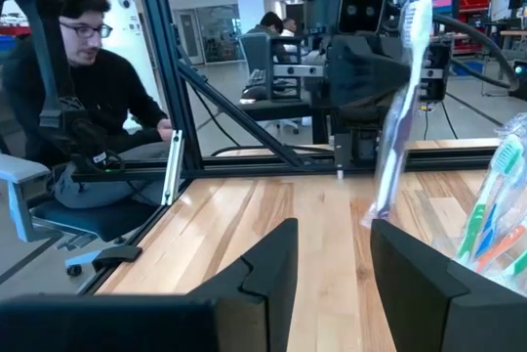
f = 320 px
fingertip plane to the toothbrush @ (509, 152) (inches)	5.3
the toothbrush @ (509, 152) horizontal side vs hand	right
